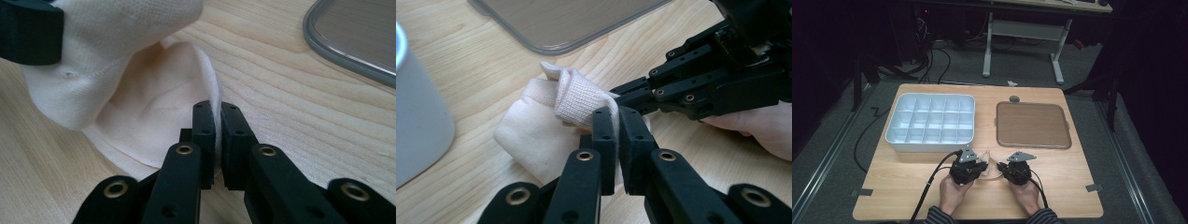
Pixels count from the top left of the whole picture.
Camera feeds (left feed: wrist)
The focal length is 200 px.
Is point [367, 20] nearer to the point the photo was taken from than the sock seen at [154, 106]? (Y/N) N
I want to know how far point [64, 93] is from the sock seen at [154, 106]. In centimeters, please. ~4.3 cm
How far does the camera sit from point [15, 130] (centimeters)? I'd say 13.2 cm.
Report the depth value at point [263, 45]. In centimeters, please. 14.5 cm from the camera.
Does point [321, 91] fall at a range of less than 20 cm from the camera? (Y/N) Y
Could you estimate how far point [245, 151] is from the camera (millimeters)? It's about 74 mm away.
